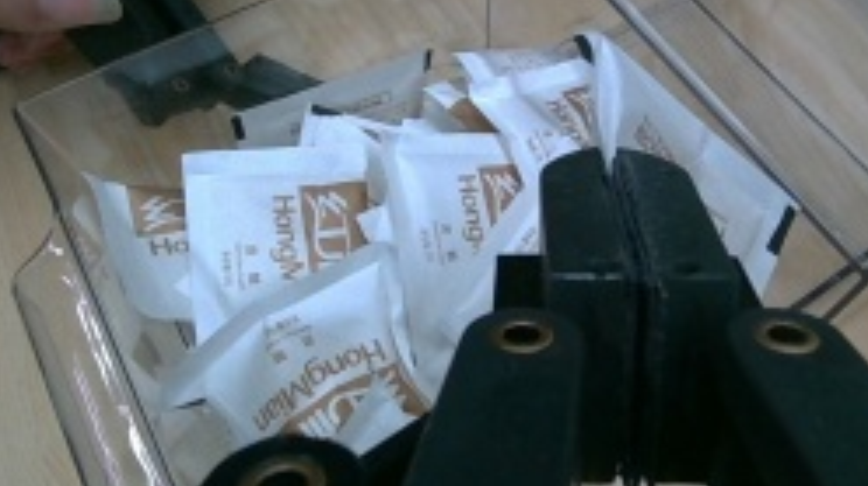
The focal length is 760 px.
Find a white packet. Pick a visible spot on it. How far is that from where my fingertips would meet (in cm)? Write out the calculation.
Where the fingertips would meet: at (601, 208), depth ≈ 11.2 cm
White packet: at (278, 201), depth ≈ 21.0 cm
Ahead = object depth - fingertip depth = 21.0 - 11.2 = 9.8 cm
Right of the fingertips ≈ -8.1 cm
Down from the fingertips ≈ 0.4 cm
Straight-line distance = √(ahead² + right² + down²) = √(9.8² + (-8.1)² + 0.4²) = 12.7 cm
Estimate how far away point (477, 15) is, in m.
0.270
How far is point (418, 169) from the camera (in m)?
0.217
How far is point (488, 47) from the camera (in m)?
0.275
